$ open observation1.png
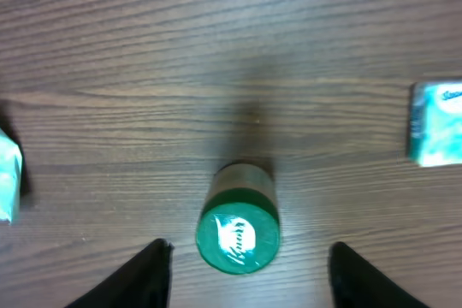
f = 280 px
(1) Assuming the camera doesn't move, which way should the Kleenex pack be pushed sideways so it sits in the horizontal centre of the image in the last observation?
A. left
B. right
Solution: A
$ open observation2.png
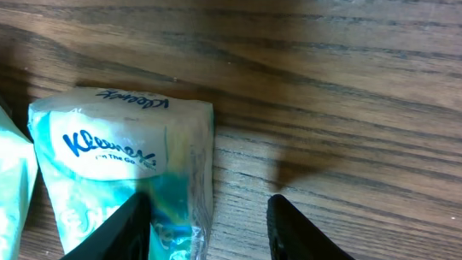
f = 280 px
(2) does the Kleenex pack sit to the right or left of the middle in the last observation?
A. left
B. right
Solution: A
